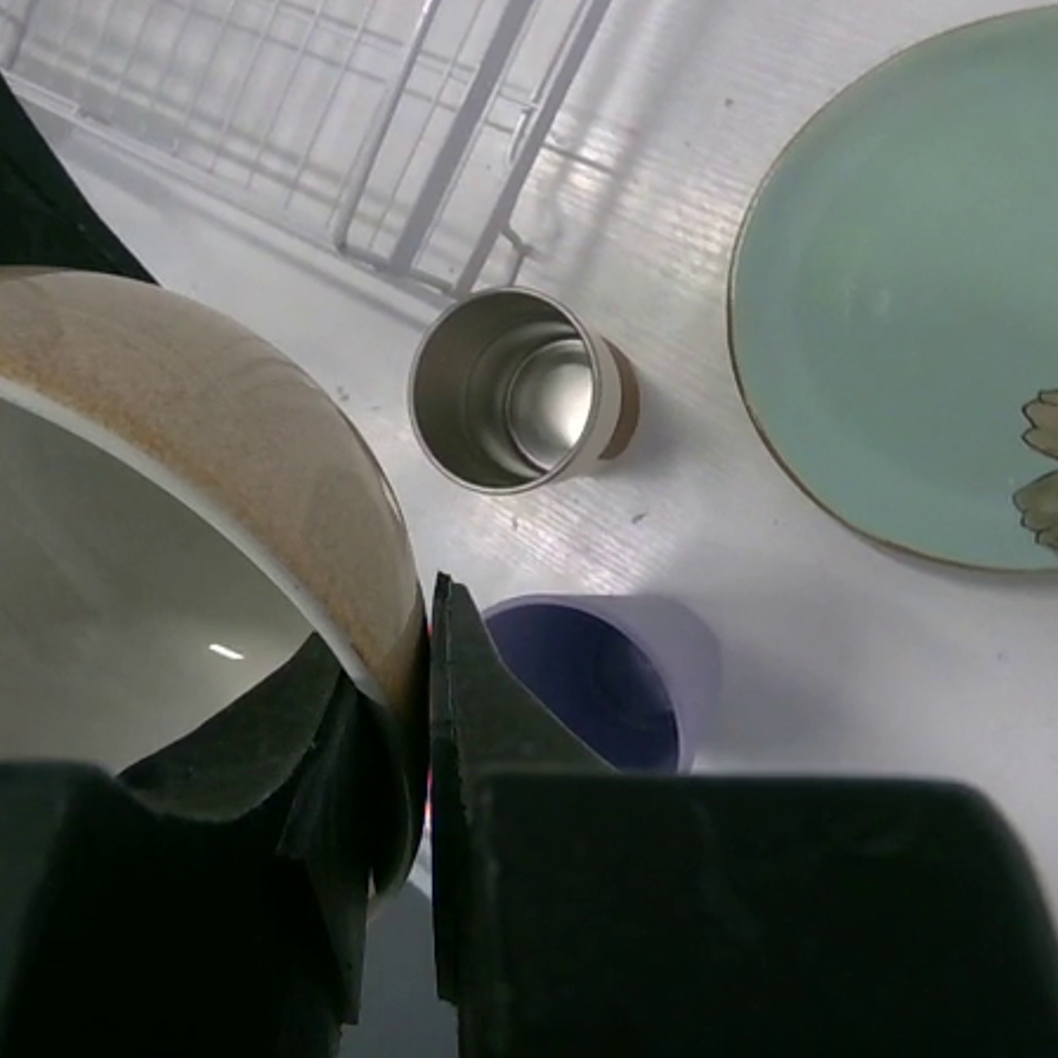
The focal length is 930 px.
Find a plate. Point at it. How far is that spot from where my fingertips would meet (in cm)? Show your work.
Where the fingertips would meet: pixel (407, 601), depth: about 14.9 cm
Plate: pixel (955, 284), depth: about 34.6 cm
Forward = object depth - fingertip depth = 34.6 - 14.9 = 19.7 cm
Right of the fingertips: about 19.9 cm
Down from the fingertips: about -9.4 cm
Total distance = sqrt(forward^2 + right^2 + down^2) = sqrt(19.7^2 + 19.9^2 + (-9.4)^2) = 29.5 cm
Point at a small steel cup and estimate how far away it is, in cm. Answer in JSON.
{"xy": [525, 397], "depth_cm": 42.8}
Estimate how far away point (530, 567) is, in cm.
43.3
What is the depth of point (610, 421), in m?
0.358
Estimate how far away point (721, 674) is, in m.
0.393
